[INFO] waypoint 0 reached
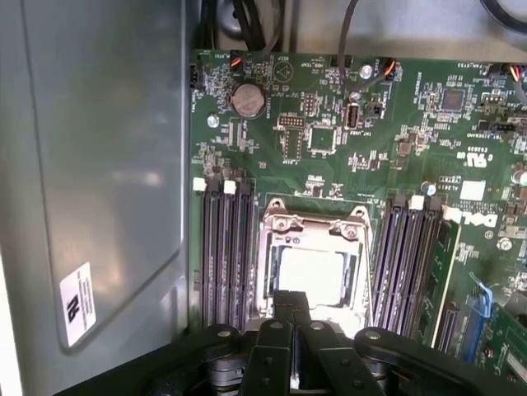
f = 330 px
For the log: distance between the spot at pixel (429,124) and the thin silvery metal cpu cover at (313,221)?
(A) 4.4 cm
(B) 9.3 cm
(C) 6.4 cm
B
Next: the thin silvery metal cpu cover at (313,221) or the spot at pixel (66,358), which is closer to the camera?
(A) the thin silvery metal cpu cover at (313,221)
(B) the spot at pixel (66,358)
B
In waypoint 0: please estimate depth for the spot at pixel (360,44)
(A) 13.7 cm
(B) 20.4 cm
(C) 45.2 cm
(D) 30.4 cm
B
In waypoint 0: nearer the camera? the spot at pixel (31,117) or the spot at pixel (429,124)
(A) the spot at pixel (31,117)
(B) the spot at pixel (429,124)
A
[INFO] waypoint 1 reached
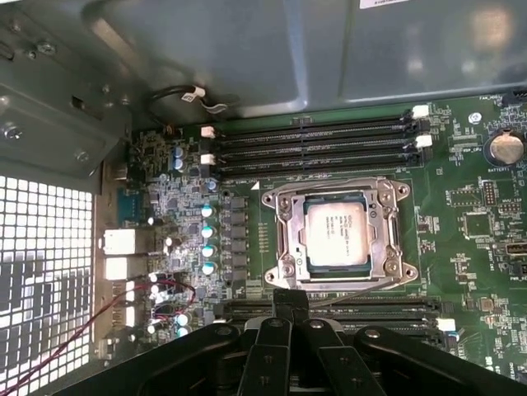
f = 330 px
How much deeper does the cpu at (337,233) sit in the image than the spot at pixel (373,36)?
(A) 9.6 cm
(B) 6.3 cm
B
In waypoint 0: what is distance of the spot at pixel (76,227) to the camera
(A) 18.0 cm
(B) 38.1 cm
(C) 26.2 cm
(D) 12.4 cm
D
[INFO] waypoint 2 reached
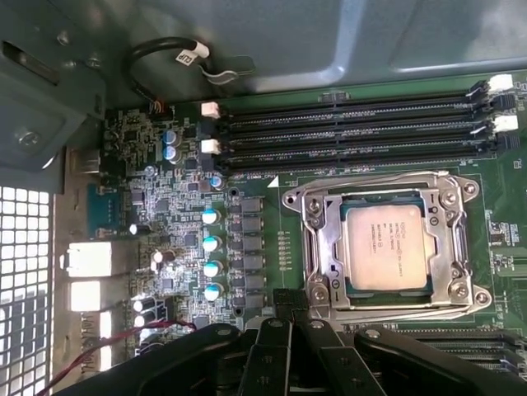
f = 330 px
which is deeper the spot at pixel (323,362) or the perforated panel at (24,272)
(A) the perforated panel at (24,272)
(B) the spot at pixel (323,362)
A
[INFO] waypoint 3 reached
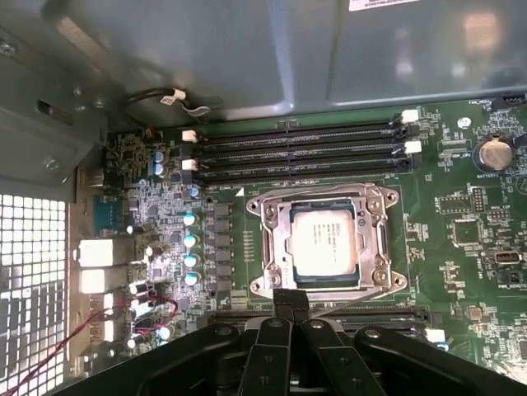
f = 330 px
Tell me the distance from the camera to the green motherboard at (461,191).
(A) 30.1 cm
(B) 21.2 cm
B
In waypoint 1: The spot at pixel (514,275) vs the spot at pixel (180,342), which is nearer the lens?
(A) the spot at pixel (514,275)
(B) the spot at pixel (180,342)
B
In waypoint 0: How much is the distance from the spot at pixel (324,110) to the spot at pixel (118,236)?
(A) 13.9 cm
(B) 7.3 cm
A
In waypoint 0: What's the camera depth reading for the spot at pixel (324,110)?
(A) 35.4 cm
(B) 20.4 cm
B
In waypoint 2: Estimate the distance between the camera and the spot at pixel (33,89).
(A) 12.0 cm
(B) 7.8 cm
A
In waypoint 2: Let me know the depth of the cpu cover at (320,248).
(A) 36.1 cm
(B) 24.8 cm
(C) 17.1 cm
C
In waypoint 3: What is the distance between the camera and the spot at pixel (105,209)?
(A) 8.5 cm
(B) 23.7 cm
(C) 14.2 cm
B
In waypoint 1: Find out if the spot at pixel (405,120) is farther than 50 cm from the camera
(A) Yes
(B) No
B
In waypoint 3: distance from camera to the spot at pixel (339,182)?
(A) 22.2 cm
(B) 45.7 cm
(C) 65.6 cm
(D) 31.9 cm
A
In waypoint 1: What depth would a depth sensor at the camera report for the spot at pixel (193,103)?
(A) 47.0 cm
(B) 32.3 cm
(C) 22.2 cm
C
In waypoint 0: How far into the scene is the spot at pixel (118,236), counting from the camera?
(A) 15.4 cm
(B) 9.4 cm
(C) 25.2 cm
A
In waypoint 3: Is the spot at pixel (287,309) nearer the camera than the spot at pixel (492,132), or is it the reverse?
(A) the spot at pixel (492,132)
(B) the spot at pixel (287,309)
B
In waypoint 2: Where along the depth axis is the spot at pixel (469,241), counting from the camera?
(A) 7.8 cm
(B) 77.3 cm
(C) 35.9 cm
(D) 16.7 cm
D
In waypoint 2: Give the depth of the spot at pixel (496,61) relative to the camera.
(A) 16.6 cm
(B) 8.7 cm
A
